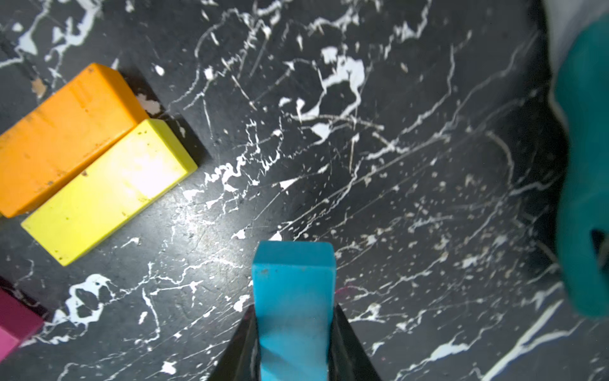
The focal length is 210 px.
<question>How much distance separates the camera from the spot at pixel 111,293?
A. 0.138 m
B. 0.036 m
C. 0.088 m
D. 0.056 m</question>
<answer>A.</answer>
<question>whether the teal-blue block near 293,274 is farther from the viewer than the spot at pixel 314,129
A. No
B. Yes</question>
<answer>A.</answer>
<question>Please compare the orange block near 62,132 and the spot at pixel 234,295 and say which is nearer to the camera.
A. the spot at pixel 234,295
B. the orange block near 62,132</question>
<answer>B.</answer>
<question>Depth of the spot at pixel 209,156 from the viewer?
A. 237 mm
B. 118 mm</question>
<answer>B.</answer>
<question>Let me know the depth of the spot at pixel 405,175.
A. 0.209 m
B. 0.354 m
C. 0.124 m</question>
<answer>C.</answer>
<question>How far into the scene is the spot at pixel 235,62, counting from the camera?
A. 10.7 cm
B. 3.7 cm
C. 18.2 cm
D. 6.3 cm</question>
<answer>A.</answer>
